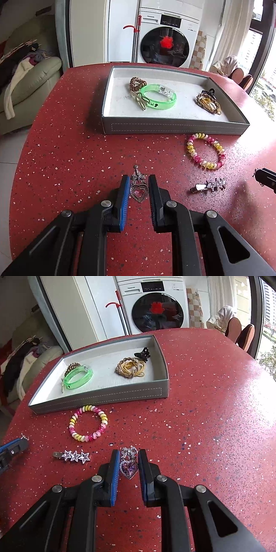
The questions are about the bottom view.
the purple heart pendant at [129, 468] depth (millimeters): 113
farthest of the star hair clip at [74, 456] and the point at [78, 422]: point at [78, 422]
farthest of the point at [115, 526] and the grey tray at [100, 398]: grey tray at [100, 398]
distance camera to the point at [80, 449] (millimeters): 171
